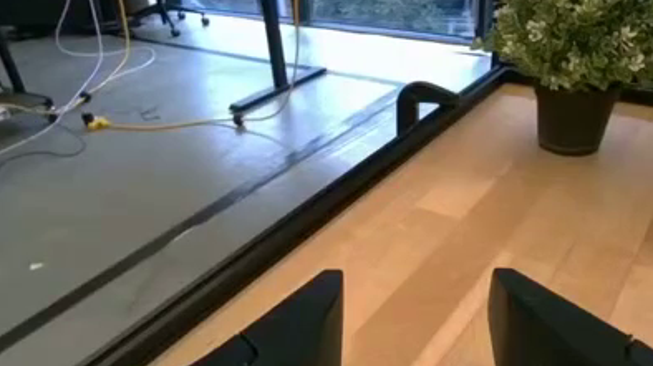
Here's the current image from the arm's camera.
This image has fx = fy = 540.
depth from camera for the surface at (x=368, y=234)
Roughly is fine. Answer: 46 cm.
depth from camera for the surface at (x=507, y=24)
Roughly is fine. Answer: 51 cm.
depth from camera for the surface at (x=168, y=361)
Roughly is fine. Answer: 35 cm.
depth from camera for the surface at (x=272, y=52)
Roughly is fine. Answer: 321 cm.
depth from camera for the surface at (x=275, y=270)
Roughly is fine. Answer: 43 cm.
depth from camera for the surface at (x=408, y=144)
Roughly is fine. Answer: 58 cm.
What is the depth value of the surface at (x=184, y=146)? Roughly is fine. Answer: 272 cm.
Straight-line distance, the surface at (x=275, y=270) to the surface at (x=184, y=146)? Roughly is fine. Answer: 239 cm.
